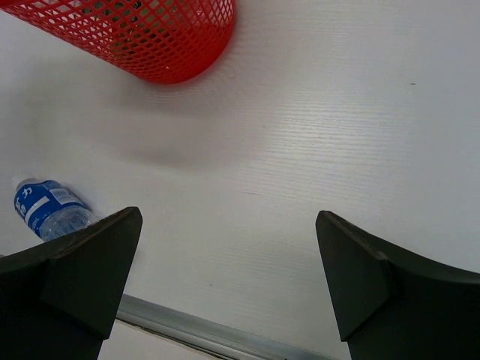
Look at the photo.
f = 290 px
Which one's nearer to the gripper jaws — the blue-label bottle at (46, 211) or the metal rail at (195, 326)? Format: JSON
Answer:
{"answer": "metal rail"}
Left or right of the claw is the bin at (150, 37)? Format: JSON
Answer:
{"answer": "left"}
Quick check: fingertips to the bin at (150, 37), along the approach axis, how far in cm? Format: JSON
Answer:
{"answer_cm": 21.6}
